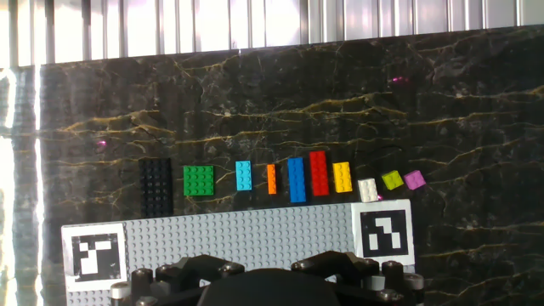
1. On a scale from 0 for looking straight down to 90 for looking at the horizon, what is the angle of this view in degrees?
around 1 degree
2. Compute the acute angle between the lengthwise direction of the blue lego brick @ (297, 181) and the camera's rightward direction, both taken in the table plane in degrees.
around 87 degrees
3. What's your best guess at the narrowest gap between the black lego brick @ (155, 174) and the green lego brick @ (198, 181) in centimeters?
around 1.3 centimeters
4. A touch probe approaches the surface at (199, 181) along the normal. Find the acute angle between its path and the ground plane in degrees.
around 89 degrees
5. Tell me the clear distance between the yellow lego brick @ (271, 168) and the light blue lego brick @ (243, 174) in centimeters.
around 1.9 centimeters
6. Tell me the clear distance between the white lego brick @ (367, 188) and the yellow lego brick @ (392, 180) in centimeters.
around 1.0 centimeters
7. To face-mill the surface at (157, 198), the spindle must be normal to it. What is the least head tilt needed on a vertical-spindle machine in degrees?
around 1 degree
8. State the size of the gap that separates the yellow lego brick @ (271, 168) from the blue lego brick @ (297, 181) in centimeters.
around 1.4 centimeters
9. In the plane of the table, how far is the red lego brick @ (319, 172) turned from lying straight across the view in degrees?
around 86 degrees
